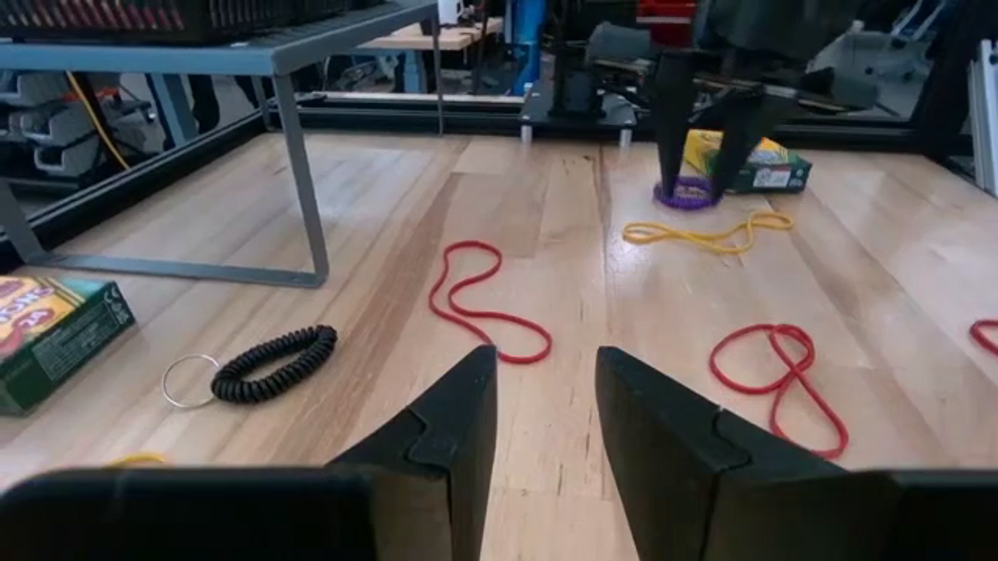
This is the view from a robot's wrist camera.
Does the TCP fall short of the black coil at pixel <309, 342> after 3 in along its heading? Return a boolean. True
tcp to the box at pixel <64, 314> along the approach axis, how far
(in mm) ~126 mm
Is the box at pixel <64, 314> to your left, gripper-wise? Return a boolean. True
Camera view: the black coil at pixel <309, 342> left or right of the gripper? Left
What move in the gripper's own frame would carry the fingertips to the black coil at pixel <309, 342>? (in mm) Left by 111 mm; down by 62 mm; forward by 139 mm
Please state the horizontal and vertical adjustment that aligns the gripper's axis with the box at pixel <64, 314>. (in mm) Left by 224 mm; down by 41 mm
